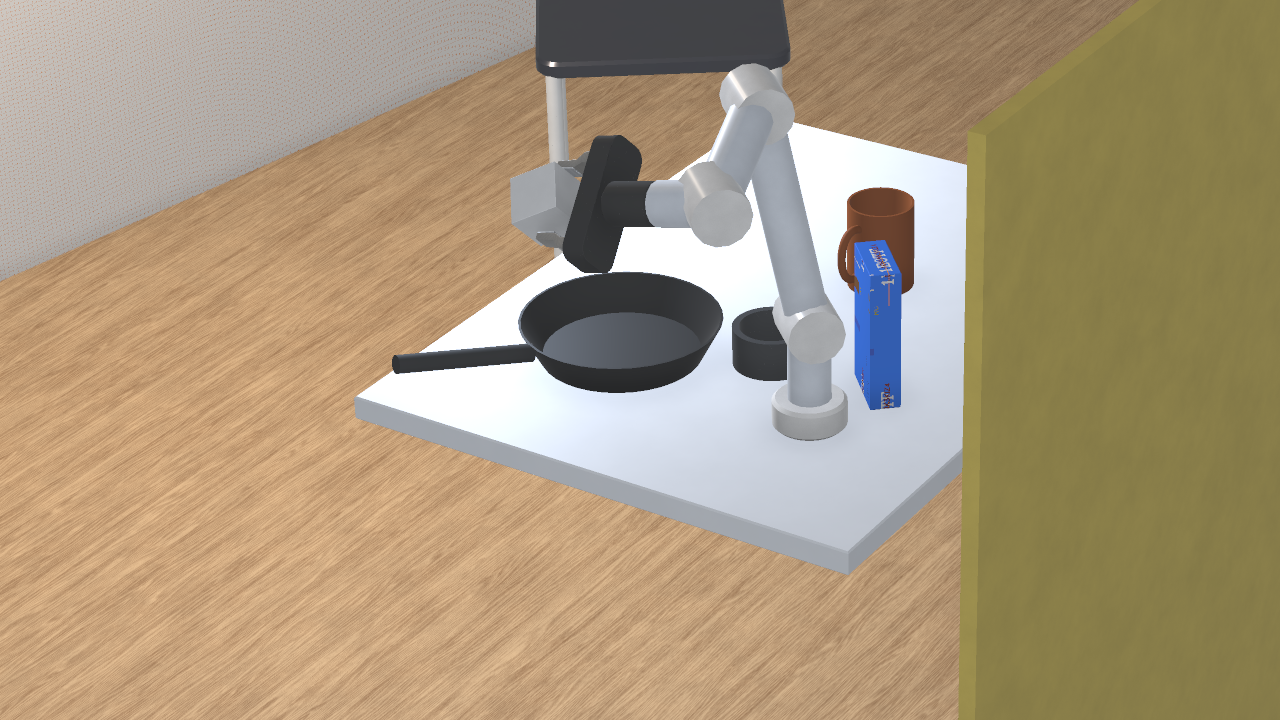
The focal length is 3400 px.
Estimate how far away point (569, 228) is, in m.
3.56
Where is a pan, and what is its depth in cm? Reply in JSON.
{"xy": [601, 333], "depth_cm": 402.8}
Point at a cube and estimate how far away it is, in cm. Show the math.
Pixel: (543, 200)
Edge pixels: (528, 236), (550, 163)
Apparent size = √((550 - 528)² + (236 - 163)²) = 76 px
Real size ≈ 8.2 cm
Distance = focal length · real size / apparent size = 3400 · 8.2 / 76 = 366.8 cm
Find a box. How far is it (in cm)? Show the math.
Pixel: (878, 324)
Edge pixels: (877, 241), (879, 408)
Apparent size = √((879 - 877)² + (408 - 241)²) = 167 px
Real size ≈ 18.9 cm
Distance = focal length · real size / apparent size = 3400 · 18.9 / 167 = 384.8 cm
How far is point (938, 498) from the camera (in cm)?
542.2
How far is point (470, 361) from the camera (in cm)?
388.4
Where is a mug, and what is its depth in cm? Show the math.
Pixel: (879, 223)
Edge pixels: (841, 240), (913, 241)
Apparent size = √((913 - 841)² + (241 - 240)²) = 72 px
Real size ≈ 9.0 cm
Distance = focal length · real size / apparent size = 3400 · 9.0 / 72 = 425.0 cm
